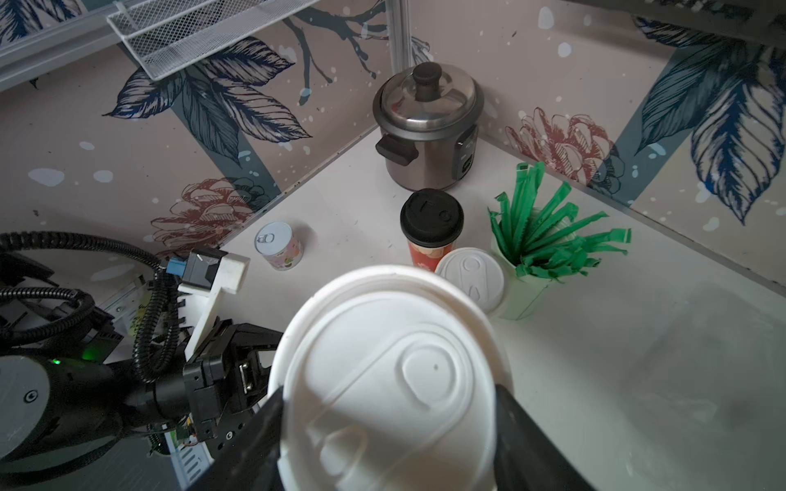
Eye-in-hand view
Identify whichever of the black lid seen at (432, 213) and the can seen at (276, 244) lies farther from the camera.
the can
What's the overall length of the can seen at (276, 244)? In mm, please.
95 mm
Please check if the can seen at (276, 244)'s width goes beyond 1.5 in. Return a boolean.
true
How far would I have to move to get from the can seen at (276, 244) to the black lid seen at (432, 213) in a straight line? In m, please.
0.318 m
